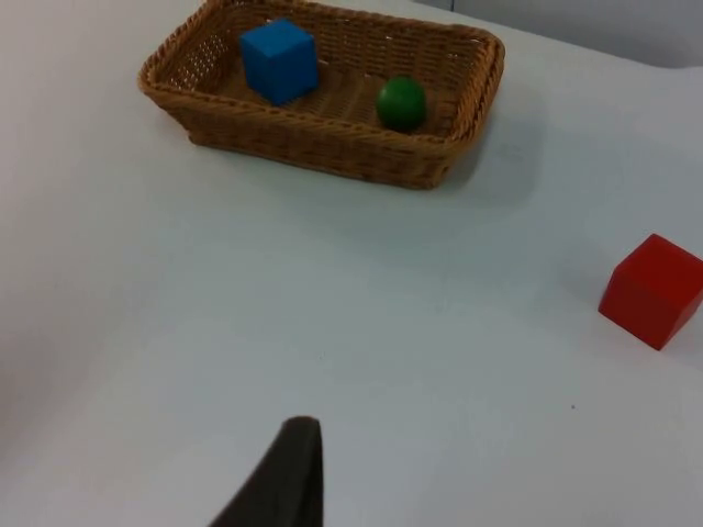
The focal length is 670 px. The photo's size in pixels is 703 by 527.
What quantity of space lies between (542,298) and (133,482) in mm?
306

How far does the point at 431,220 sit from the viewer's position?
1.807 feet

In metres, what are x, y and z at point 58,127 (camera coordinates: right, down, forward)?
(-0.276, -0.147, 0.640)

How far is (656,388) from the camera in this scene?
44.3 centimetres

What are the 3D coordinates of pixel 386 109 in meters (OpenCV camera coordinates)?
(0.031, -0.152, 0.586)

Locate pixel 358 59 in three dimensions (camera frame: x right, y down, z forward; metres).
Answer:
(0.008, -0.222, 0.668)

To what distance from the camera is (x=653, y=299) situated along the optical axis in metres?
0.439

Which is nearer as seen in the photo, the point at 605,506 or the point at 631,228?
the point at 605,506

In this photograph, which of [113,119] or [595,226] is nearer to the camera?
[595,226]

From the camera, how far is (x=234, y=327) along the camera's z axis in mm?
481

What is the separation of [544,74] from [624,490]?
1.457 feet

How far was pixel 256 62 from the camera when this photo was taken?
0.615m

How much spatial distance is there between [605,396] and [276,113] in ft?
1.068

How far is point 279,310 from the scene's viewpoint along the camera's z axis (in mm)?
491

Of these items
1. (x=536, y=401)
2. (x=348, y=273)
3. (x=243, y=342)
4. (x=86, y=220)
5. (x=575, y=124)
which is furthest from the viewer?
(x=575, y=124)

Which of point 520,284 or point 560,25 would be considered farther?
point 560,25

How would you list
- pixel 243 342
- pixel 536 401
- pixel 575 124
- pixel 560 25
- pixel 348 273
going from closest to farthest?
pixel 536 401 → pixel 243 342 → pixel 348 273 → pixel 575 124 → pixel 560 25

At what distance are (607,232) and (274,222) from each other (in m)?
0.269

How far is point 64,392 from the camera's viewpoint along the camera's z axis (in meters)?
0.449

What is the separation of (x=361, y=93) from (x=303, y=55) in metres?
0.068

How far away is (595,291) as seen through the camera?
0.497 metres

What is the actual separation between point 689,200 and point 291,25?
38.3 centimetres

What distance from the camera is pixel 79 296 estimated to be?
50.3 cm
